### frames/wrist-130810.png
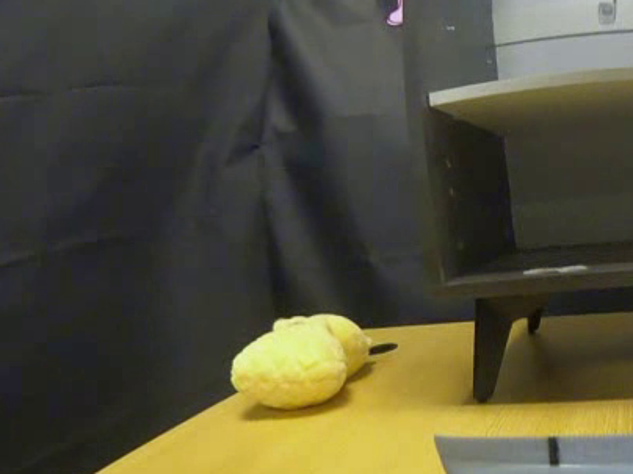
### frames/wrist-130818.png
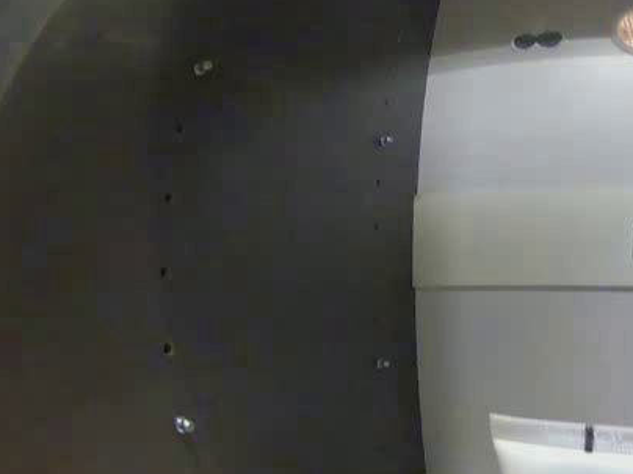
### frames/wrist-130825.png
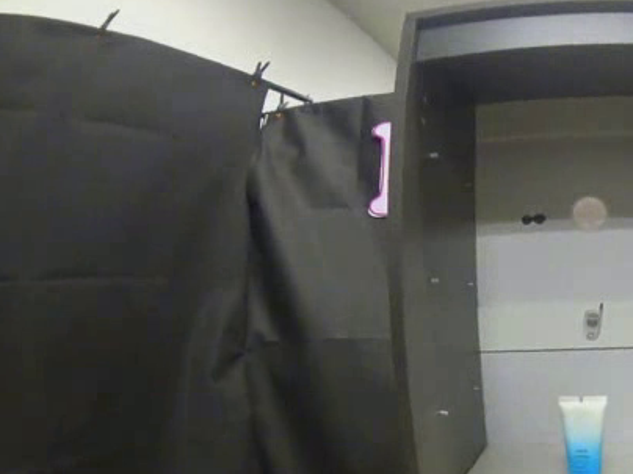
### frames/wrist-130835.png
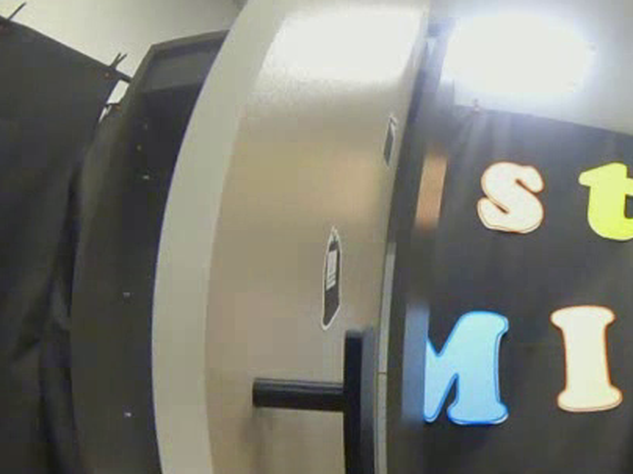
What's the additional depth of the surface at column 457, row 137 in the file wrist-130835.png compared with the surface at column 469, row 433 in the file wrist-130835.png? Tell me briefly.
My estimate is 0.315 m.

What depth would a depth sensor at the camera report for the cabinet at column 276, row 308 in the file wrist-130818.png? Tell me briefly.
Somewhere near 0.244 m.

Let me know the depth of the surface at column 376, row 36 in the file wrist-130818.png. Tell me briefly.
0.324 m.

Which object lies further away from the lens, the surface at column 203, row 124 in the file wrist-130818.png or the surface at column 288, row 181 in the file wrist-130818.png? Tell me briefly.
That's the surface at column 288, row 181 in the file wrist-130818.png.

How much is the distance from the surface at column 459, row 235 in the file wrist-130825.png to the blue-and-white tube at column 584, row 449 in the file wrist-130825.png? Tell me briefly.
approx 0.348 m

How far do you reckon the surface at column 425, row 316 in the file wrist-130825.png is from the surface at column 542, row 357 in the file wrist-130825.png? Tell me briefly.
Approximately 0.256 m.

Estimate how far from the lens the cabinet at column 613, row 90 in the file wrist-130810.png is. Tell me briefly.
That's 0.374 m.

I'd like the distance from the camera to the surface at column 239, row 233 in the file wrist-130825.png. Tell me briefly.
Roughly 1.286 m.

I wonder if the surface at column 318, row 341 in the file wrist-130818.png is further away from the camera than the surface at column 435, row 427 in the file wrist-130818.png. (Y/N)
N.

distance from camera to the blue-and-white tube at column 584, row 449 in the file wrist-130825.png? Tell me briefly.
I'd estimate 0.418 m.

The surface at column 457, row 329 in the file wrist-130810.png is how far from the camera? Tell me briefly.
It's 0.800 m away.

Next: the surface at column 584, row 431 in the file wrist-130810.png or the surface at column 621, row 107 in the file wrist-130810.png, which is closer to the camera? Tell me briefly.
The surface at column 584, row 431 in the file wrist-130810.png, it seems.

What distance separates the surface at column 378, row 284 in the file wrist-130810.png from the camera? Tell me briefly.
Around 1.021 m.

